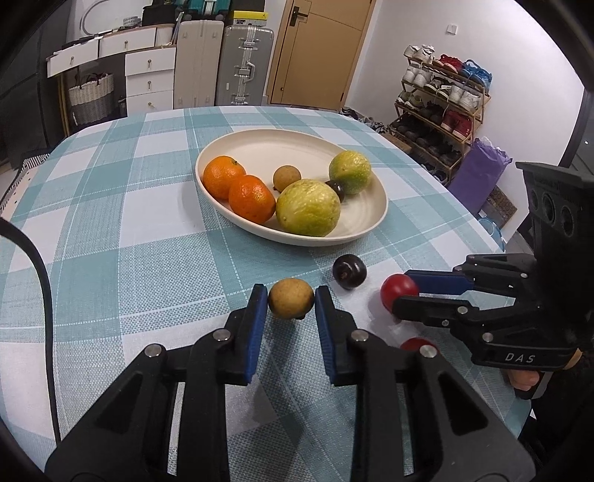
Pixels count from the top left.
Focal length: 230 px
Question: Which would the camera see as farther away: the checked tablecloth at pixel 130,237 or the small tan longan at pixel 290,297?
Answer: The checked tablecloth

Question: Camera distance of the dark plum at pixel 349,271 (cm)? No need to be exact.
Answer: 18 cm

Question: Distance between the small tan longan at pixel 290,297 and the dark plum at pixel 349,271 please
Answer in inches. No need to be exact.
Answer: 3 in

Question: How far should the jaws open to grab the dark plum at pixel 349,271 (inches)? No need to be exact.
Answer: 1 in

